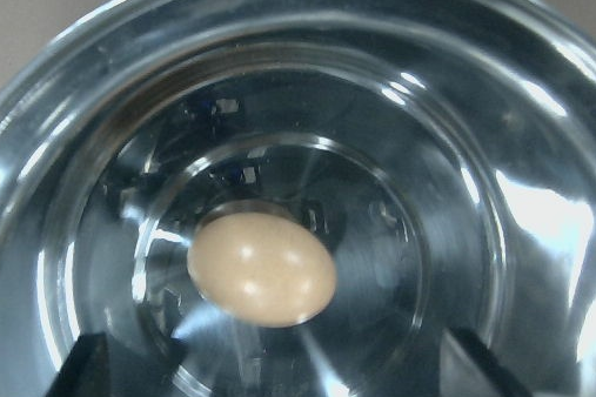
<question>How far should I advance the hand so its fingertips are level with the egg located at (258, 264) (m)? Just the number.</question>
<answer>0.053</answer>
